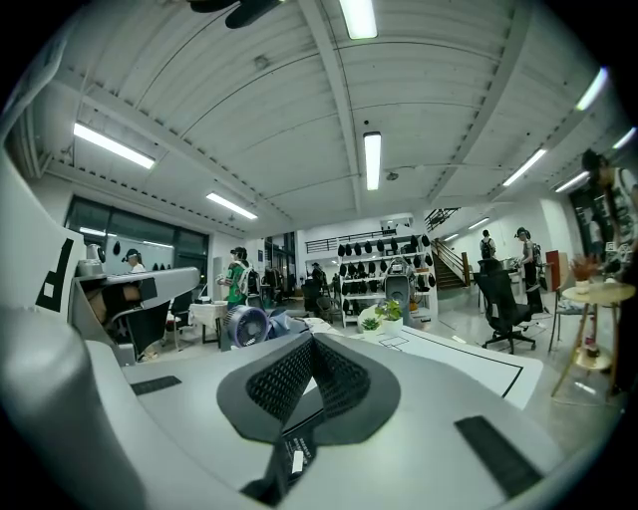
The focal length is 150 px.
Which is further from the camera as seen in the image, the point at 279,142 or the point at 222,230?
the point at 222,230

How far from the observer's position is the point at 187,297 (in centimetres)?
228.0

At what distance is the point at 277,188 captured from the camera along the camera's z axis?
8.788 feet

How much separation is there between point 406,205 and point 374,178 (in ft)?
6.122

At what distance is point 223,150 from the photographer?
1619mm

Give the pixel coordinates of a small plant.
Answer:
(374,321)

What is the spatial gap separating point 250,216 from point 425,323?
159.93 inches

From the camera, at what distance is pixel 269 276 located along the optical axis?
5.227 metres

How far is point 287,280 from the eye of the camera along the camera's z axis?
560.5cm

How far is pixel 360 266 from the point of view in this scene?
3.006 metres

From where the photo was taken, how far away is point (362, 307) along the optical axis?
2.974 meters

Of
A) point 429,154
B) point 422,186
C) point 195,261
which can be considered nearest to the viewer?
point 429,154

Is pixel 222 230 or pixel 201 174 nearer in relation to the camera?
pixel 201 174

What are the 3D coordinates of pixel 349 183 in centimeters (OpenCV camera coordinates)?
(61.9, -141.0, 268.0)

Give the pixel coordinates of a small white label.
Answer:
(295, 460)

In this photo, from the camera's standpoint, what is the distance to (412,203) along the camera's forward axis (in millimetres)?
3286

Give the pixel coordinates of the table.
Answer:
(470,364)

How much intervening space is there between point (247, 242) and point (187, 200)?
2.392 metres

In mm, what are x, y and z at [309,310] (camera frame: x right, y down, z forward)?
(-170, 1195, 3269)

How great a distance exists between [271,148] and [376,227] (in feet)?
14.932
